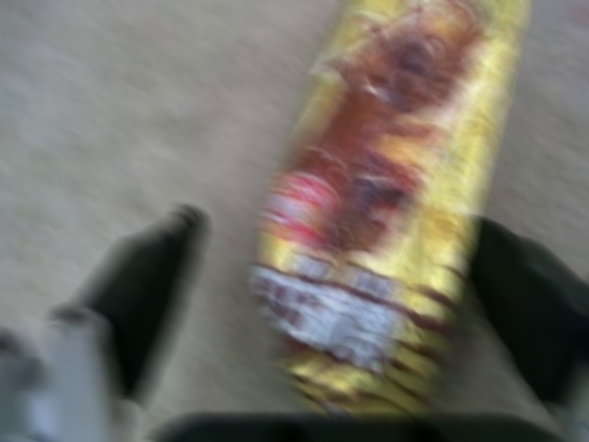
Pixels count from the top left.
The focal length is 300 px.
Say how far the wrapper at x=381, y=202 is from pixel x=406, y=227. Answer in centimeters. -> Somewhere around 1.0 centimetres.
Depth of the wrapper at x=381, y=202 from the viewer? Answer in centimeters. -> 9.7 centimetres, roughly.
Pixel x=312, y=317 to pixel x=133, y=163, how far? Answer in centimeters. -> Estimated: 10.6 centimetres.
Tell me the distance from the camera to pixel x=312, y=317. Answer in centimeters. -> It's 9.4 centimetres away.
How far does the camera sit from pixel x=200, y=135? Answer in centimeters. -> About 13.6 centimetres.
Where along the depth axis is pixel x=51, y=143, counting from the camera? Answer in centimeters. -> Somewhere near 15.7 centimetres.
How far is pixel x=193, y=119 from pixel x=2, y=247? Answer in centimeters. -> I get 11.5 centimetres.
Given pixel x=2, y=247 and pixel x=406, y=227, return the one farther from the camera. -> Farther: pixel x=2, y=247
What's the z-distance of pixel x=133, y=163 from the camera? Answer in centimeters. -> It's about 14.3 centimetres away.
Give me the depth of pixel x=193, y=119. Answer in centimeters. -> Looks like 13.9 centimetres.
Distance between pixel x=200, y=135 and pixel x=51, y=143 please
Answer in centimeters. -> roughly 8.9 centimetres
